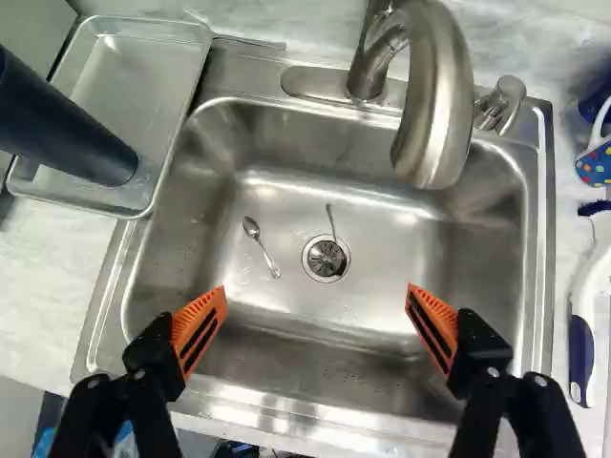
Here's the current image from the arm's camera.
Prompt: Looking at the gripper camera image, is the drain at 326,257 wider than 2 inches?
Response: Yes

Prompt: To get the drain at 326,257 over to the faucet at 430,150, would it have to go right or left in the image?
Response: right

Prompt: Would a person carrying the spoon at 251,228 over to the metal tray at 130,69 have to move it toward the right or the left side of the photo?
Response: left

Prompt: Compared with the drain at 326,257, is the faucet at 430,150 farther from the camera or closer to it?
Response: closer

